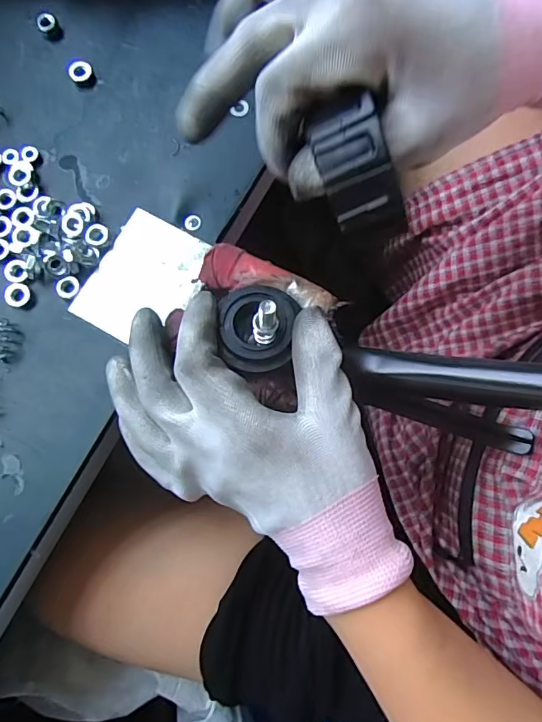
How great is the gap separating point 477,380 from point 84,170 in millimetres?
255

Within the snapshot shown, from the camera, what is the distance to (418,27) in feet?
0.590

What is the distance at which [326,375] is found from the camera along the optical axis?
0.223 m

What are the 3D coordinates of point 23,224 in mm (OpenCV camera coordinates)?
(-145, -80, 284)

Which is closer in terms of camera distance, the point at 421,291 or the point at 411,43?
the point at 411,43

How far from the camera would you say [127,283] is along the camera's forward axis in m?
0.280

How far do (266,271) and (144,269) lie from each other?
7.6 centimetres

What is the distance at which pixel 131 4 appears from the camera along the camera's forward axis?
32.4 centimetres

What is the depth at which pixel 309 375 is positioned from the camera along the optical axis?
0.732 ft

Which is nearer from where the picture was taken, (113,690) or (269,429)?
(269,429)

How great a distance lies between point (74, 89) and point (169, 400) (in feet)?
0.738

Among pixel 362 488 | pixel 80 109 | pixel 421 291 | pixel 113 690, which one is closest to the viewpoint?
pixel 362 488

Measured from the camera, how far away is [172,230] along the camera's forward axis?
11.24 inches

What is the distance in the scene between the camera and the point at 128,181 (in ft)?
0.979

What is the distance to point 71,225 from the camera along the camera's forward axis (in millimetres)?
280

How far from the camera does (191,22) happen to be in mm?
317

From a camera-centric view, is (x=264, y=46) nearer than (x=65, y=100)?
Yes

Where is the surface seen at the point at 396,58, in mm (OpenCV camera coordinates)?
(46, -111, 184)

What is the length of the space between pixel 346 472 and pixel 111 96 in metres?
0.273

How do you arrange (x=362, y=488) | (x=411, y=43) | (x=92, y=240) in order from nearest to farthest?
(x=411, y=43)
(x=362, y=488)
(x=92, y=240)

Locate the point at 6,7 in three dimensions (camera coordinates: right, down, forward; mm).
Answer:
(-174, -232, 324)

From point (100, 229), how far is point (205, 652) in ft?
0.883

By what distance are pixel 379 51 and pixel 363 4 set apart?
0.016 meters
